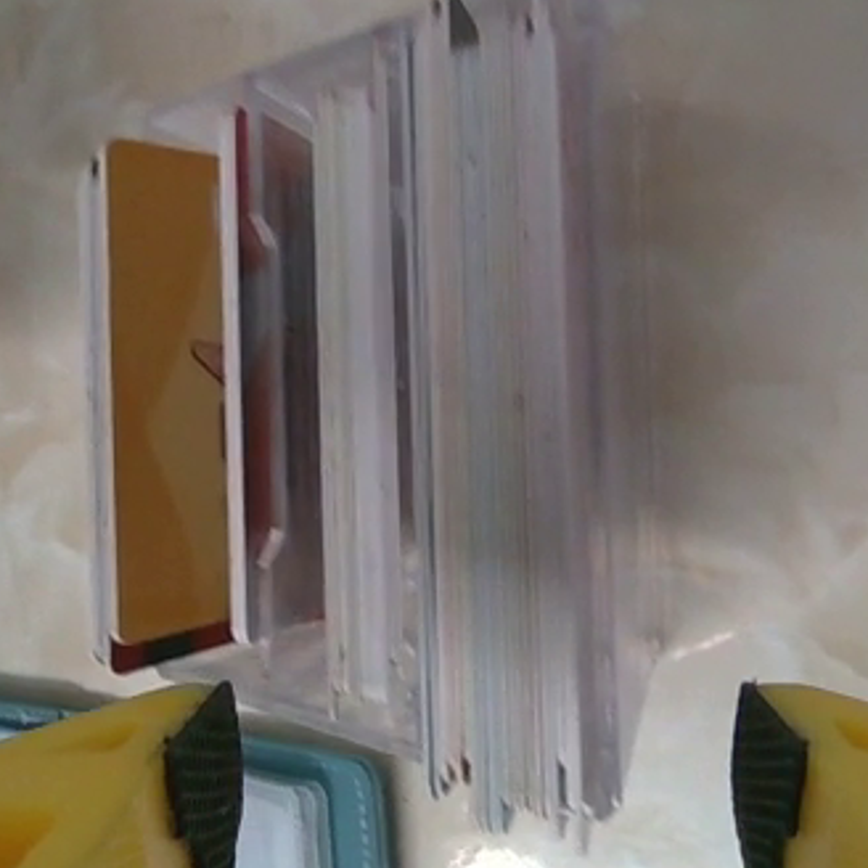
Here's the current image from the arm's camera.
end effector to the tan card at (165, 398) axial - 0.091 m
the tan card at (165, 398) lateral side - left
